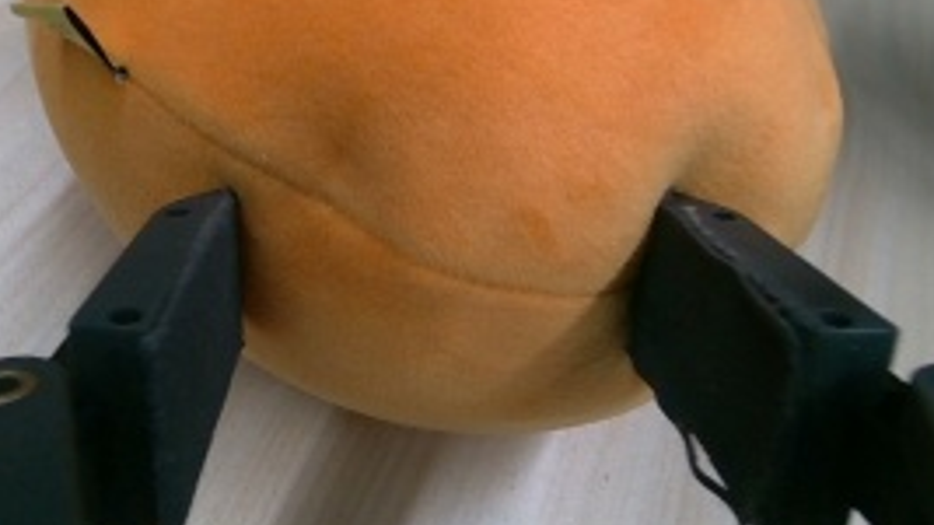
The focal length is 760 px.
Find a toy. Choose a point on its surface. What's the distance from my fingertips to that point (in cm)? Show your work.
Where the fingertips would meet: at (443, 253), depth ≈ 11.2 cm
Toy: at (421, 54), depth ≈ 9.7 cm
Ahead = object depth - fingertip depth = 9.7 - 11.2 = -1.5 cm
Right of the fingertips ≈ -0.4 cm
Down from the fingertips ≈ -2.6 cm
Total distance = √(ahead² + right² + down²) = √((-1.5)² + (-0.4)² + (-2.6)²) = 3.0 cm
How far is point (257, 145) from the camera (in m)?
0.091
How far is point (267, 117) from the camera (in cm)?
8.9
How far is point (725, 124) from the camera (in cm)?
9.1
